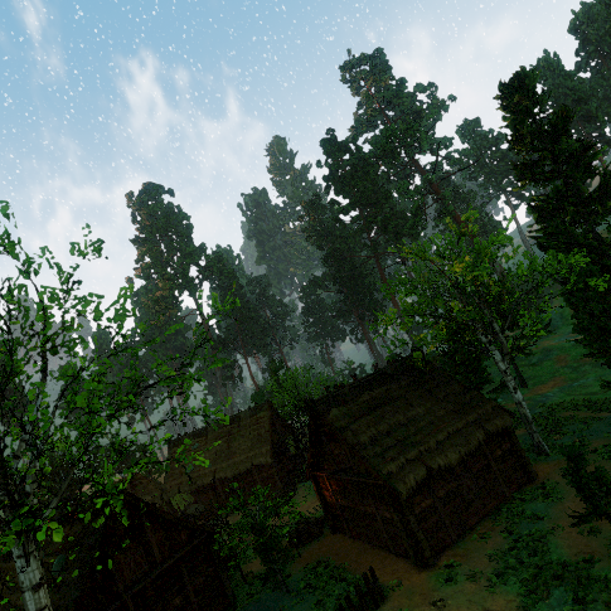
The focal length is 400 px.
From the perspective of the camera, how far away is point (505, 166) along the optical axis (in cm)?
7914

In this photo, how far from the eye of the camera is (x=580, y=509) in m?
17.9

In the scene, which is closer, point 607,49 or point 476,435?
point 476,435

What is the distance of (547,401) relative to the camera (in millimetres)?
35005

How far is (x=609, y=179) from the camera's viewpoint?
28.3 meters

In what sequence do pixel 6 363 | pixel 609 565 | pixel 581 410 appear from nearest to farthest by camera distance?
pixel 6 363 → pixel 609 565 → pixel 581 410

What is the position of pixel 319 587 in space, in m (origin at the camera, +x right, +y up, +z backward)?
(0.55, -13.33, -19.21)

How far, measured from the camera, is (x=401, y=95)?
69204 millimetres

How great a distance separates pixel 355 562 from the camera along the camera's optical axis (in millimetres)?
20243

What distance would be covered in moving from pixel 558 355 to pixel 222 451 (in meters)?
36.6

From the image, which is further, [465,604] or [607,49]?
[607,49]

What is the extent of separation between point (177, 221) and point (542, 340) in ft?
203

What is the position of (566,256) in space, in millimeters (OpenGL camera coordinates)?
(17487, 3348, -29140)

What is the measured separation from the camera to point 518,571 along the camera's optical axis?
15525 millimetres

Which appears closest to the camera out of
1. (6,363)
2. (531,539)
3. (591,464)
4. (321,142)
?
(6,363)

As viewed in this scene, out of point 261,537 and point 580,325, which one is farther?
point 580,325

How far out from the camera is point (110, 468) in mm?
6711

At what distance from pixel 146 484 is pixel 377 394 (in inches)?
1173

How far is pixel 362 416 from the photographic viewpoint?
2151 centimetres

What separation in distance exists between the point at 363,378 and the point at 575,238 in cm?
1767

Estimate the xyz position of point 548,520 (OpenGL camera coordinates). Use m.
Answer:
(10.02, -8.99, -17.88)

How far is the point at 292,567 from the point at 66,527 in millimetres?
12238

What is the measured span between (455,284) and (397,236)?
42558 millimetres
